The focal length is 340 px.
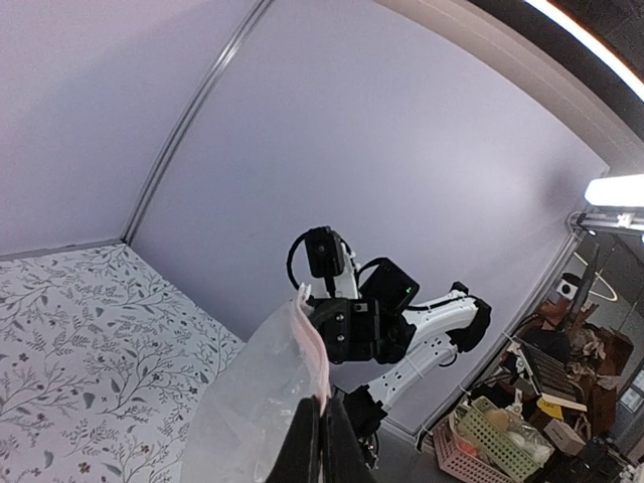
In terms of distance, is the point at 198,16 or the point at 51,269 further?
the point at 198,16

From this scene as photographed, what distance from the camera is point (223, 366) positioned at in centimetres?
68.9

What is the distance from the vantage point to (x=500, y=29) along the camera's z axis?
1.606 metres

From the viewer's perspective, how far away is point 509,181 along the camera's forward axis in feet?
2.452

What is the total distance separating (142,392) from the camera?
0.487 metres

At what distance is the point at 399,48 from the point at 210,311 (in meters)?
0.862

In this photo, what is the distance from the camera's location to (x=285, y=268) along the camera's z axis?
33.89 inches

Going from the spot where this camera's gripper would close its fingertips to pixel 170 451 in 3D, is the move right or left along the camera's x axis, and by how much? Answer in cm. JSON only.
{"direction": "left", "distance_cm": 22.5}

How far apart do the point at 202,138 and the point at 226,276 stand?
0.381 m

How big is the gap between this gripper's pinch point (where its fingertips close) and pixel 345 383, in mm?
860

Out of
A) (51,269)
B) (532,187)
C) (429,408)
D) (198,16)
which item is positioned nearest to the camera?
(51,269)

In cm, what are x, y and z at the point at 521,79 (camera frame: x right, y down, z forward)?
(119.9, -92.6, 164.2)

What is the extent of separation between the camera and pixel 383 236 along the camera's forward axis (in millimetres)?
813

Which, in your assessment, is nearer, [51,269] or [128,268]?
[51,269]

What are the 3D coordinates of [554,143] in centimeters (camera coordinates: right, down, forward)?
(60.5, -23.9, 71.5)

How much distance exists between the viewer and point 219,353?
726mm

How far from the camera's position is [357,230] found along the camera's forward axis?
82.3 centimetres

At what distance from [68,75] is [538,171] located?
1047 mm

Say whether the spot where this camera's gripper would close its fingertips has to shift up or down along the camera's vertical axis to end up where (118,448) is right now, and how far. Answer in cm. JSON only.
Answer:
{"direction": "down", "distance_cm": 24.7}

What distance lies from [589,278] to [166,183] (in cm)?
114.6

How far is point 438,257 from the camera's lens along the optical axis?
79.4 centimetres

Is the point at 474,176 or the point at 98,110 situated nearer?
the point at 98,110

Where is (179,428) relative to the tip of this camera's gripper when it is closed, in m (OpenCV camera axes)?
(-0.228, 0.261, 0.377)

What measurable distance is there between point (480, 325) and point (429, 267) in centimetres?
23.4

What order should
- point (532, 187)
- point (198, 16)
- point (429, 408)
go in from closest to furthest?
point (198, 16) < point (532, 187) < point (429, 408)

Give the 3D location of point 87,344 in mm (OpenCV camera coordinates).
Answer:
(-409, 190, 491)

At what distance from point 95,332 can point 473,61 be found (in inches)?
41.09
